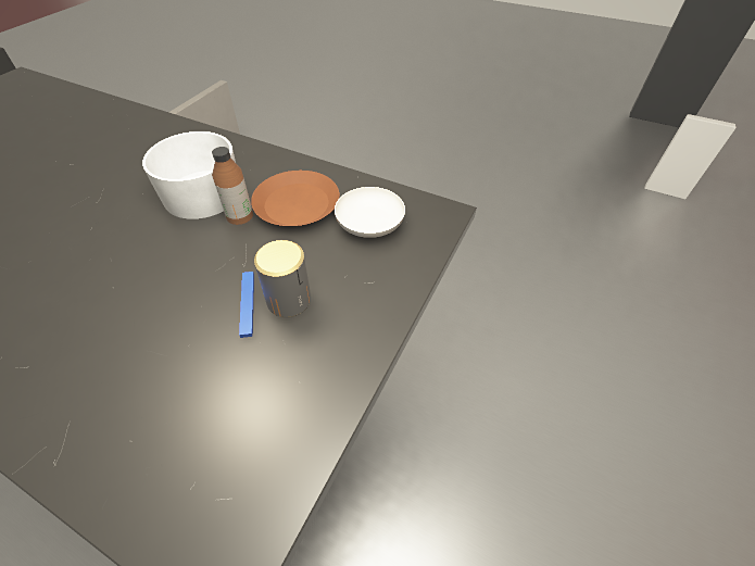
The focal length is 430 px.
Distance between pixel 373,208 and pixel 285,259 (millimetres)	292
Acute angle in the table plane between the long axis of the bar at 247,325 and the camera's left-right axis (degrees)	80
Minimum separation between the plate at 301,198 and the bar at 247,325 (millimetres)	110
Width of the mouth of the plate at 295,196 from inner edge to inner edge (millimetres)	175
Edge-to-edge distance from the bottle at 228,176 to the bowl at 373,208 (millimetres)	169
